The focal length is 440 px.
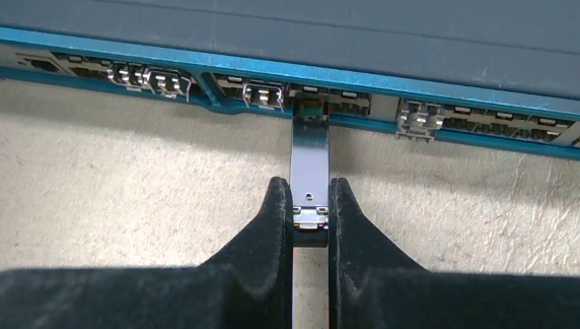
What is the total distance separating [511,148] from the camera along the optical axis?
16.5 centimetres

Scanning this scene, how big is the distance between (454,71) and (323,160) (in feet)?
0.17

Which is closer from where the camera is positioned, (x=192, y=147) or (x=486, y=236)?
(x=486, y=236)

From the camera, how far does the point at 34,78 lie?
202 millimetres

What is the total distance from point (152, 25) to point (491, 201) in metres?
0.14

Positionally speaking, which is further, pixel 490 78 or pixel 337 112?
pixel 337 112

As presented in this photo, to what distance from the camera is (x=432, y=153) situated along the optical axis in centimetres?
17.2

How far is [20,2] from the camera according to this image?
166 mm

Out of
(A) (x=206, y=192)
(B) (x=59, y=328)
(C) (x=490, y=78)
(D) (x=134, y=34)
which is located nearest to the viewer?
(B) (x=59, y=328)

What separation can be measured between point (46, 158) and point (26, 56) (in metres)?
0.04

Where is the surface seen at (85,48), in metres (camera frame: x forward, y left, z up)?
(0.156, 0.071, 0.041)

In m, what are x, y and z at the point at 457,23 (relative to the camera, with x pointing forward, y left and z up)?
(0.140, -0.056, 0.046)

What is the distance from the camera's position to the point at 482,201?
6.44 inches

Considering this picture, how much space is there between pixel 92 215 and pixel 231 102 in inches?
2.83

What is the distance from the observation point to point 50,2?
0.16 metres

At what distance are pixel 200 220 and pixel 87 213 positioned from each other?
0.05 m

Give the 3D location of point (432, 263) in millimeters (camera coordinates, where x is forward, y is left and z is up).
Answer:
(159, -52, -36)

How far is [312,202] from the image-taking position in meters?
0.14

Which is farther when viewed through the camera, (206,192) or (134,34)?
(206,192)

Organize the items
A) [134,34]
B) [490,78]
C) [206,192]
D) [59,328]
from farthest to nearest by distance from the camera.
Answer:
[206,192]
[134,34]
[490,78]
[59,328]

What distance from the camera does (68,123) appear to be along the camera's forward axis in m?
0.20

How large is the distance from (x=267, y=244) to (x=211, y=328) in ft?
0.17

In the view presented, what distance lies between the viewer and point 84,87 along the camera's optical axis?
0.652ft
